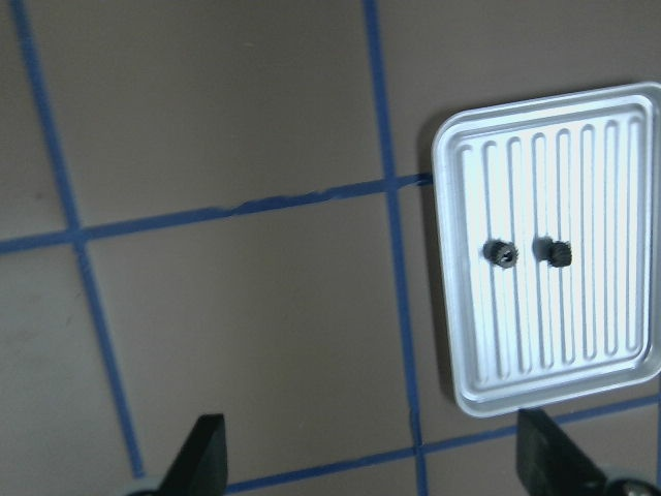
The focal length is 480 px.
If you measured from the camera, how much farther would the point at x=620, y=393 be than the point at x=217, y=182?
88 mm.
Which is nearer in depth, the point at x=238, y=469 or the point at x=44, y=97?
The point at x=44, y=97.
What distance separates the point at x=238, y=469 from the point at x=192, y=313?
150 mm.
